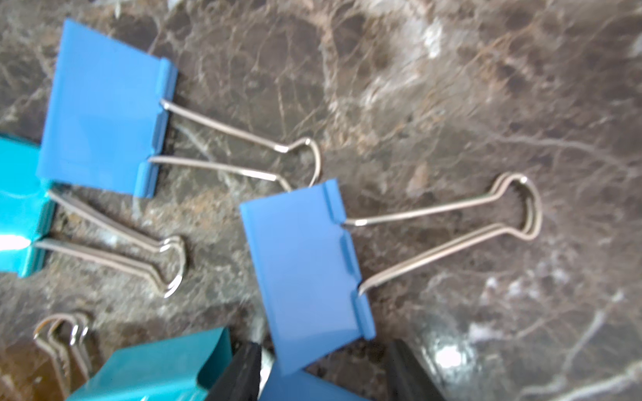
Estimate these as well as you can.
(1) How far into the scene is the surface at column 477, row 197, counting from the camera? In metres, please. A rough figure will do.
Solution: 0.09 metres
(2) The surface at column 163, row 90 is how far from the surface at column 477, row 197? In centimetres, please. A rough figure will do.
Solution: 12 centimetres
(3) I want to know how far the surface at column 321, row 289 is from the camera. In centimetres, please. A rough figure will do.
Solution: 8 centimetres
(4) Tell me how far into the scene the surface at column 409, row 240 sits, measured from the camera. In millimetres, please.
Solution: 96 millimetres
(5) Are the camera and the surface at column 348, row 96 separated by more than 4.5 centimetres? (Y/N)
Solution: Y
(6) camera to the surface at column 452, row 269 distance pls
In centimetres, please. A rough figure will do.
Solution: 9 centimetres
